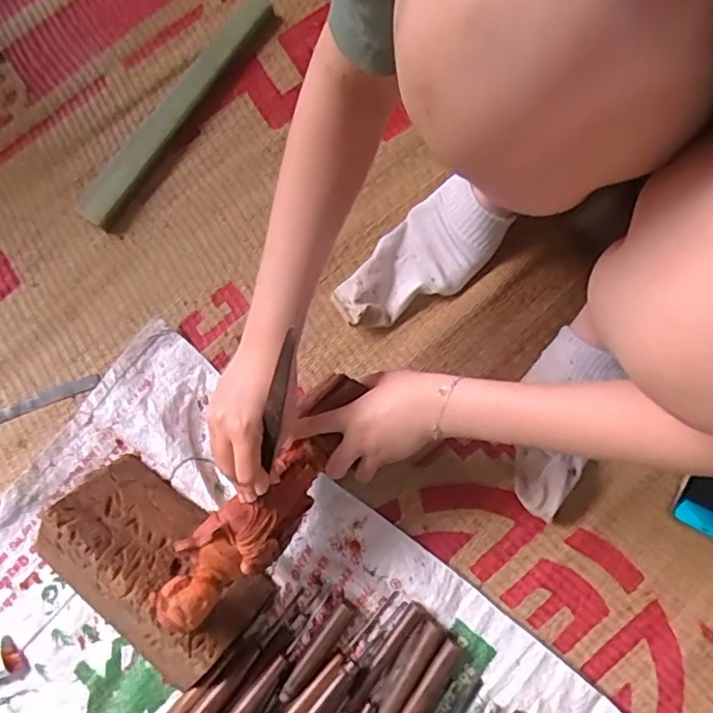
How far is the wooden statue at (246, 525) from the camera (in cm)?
53.1
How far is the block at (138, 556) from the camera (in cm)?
56.1
